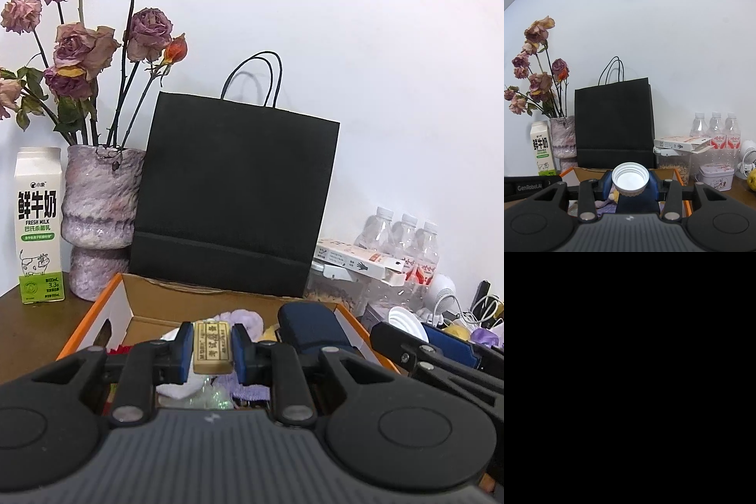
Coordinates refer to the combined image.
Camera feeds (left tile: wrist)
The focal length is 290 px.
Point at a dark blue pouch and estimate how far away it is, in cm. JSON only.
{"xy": [316, 325], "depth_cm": 27.2}
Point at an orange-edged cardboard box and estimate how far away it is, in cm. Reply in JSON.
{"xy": [88, 321], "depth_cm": 26.0}
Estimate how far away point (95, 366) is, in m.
0.081
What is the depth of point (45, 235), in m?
0.368
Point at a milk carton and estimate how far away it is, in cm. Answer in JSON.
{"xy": [39, 224], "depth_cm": 35.7}
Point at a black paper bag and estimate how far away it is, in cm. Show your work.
Location: (235, 193)
Opposite edges: (142, 181), (323, 212)
Apparent size = √((323 - 142)² + (212 - 181)²) = 184 px
True size ≈ 24.8 cm
Depth = focal length × true size / apparent size = 290 × 24.8 / 184 = 39.1 cm
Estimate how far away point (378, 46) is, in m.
0.375
